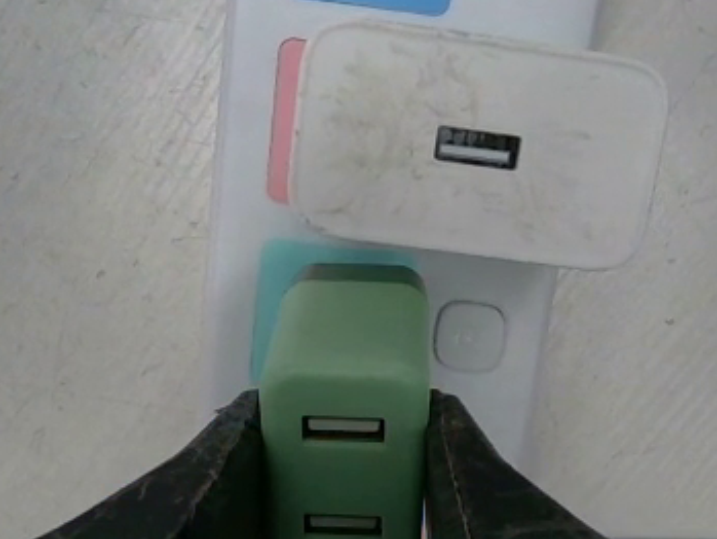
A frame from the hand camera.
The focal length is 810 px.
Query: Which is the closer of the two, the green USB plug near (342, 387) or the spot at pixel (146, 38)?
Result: The nearer to the camera, of the green USB plug near (342, 387) and the spot at pixel (146, 38), is the green USB plug near (342, 387).
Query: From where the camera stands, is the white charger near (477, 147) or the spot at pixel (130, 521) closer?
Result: Between the white charger near (477, 147) and the spot at pixel (130, 521), the lens is nearest to the spot at pixel (130, 521).
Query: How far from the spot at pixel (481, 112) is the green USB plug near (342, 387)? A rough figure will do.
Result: The green USB plug near (342, 387) and the spot at pixel (481, 112) sit about 0.05 m from each other.
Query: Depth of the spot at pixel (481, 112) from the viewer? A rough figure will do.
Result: The spot at pixel (481, 112) sits 0.12 m from the camera.
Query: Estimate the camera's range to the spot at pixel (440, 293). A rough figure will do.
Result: In camera coordinates, the spot at pixel (440, 293) has a depth of 0.18 m.
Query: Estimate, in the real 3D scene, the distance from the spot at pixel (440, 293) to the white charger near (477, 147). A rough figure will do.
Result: Between the spot at pixel (440, 293) and the white charger near (477, 147), the distance is 0.06 m.
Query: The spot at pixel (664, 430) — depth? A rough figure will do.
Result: The spot at pixel (664, 430) is at a depth of 0.22 m.
